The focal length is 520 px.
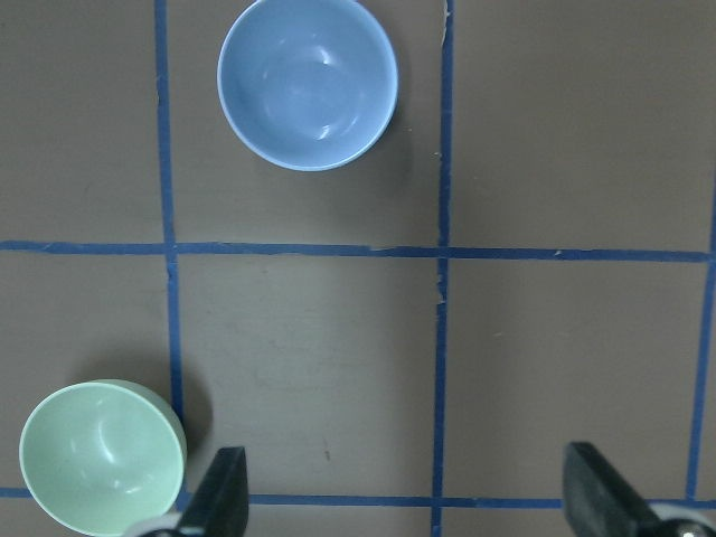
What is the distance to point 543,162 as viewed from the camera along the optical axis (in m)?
0.449

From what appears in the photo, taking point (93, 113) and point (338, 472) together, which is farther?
point (338, 472)

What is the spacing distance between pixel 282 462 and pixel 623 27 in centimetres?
48.6

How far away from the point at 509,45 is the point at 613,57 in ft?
0.292

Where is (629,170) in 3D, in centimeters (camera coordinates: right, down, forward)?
(23.3, -8.7, 45.0)

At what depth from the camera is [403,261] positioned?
46.0 cm

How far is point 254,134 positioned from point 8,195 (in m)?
0.233

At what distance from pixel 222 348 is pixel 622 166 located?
1.273 ft

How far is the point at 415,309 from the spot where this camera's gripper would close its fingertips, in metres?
0.308

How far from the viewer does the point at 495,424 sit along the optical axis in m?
0.481

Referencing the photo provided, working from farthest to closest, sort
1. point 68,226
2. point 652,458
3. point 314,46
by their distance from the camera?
point 652,458 → point 68,226 → point 314,46

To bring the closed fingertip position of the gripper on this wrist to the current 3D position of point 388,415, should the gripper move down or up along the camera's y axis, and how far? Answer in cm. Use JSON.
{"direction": "down", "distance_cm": 7.6}

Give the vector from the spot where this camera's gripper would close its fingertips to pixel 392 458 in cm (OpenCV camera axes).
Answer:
(1.7, 11.8, 32.4)

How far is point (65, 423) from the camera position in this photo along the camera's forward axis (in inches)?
17.56

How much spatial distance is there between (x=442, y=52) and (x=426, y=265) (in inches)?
7.14

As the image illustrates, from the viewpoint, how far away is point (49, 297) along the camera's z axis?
1.519 ft

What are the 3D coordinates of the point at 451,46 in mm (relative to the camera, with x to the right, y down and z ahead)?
(76, -188, 436)

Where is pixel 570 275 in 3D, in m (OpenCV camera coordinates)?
(0.186, 0.005, 0.462)

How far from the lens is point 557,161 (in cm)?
44.9

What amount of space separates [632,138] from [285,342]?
1.155ft

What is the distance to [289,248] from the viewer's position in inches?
18.01

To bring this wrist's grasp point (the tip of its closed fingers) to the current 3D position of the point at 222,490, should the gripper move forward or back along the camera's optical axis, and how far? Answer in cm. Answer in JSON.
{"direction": "back", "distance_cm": 3.8}

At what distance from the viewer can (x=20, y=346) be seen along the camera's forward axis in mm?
470

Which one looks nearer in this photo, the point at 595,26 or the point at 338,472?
the point at 595,26

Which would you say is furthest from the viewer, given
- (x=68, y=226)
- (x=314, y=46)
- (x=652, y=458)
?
(x=652, y=458)

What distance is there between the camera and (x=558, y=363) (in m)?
0.473

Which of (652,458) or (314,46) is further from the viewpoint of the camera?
(652,458)
